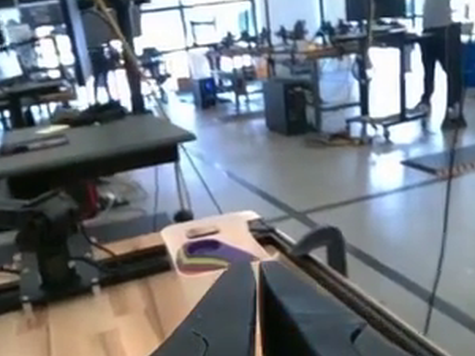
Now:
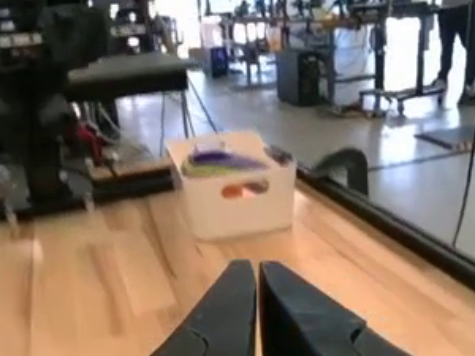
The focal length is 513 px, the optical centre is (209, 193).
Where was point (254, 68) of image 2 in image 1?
[242, 98]
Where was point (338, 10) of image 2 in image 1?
[320, 40]
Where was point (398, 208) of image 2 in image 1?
[388, 236]
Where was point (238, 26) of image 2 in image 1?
[224, 58]
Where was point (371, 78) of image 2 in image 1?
[356, 105]
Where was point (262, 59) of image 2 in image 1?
[249, 88]
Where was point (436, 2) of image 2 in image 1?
[415, 30]
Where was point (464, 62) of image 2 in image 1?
[446, 86]
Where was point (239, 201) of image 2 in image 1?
hidden
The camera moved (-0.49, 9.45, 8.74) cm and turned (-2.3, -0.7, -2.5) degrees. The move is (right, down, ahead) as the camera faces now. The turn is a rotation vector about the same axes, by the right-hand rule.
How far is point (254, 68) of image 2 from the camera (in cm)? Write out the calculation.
Same point in image 1: (242, 98)
Lens distortion: small
Without the rotation = (242, 98) rotated by (2.3, 0.7, 2.5) degrees = (253, 78)
Disparity in y = 78 − 68 = 10 px
Pixels from centre = 78 − 193 = -115 px
Depth = (focal length × move down − pixels from centre × move ahead) / disparity = (513 × 9.45 − (-115) × 8.74) / 10 = (4847.85 − (-1005.1)) / 10 = 5852.95 / 10 = 585.3 cm
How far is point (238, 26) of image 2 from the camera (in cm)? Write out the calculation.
Same point in image 1: (224, 58)
Lens distortion: small
Without the rotation = (224, 58) rotated by (2.3, 0.7, 2.5) degrees = (237, 37)
Disparity in y = 37 − 26 = 11 px
Pixels from centre = 37 − 193 = -156 px
Depth = (focal length × move down − pixels from centre × move ahead) / disparity = (513 × 9.45 − (-156) × 8.74) / 11 = (4847.85 − (-1363.44)) / 11 = 6211.29 / 11 = 564.7 cm
